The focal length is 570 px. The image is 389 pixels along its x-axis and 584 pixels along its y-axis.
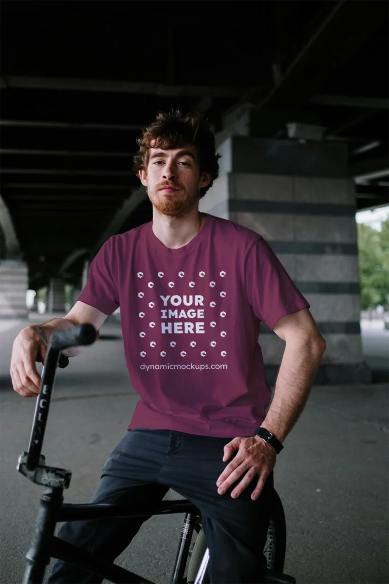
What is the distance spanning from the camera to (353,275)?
9.82m

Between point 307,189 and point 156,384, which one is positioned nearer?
point 156,384

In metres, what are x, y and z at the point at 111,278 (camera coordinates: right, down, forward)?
(-0.31, -0.05, 2.15)

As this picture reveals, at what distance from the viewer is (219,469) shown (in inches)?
72.6

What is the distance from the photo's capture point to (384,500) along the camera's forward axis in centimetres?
409

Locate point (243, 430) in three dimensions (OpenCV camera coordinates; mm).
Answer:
(165, 466, 1934)

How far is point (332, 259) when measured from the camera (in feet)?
32.0

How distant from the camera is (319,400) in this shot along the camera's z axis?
7887 mm

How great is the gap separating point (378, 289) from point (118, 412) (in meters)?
62.1

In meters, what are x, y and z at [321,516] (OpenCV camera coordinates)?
(0.84, 1.48, 3.79)

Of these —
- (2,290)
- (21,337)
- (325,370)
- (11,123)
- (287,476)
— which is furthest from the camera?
(2,290)

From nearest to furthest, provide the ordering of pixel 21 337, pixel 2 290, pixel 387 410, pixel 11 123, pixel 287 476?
1. pixel 21 337
2. pixel 287 476
3. pixel 387 410
4. pixel 11 123
5. pixel 2 290

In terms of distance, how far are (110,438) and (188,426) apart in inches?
156

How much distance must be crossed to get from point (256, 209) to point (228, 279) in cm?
761

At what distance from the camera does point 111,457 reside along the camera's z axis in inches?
79.4

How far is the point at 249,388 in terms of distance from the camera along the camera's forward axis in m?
1.97

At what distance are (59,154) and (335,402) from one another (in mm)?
10846

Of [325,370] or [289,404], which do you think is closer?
[289,404]

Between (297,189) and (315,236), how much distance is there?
862 millimetres

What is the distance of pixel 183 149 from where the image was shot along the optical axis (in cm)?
214

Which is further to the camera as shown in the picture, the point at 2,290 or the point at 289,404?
the point at 2,290

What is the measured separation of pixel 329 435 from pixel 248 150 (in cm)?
534

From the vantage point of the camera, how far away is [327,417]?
675 cm
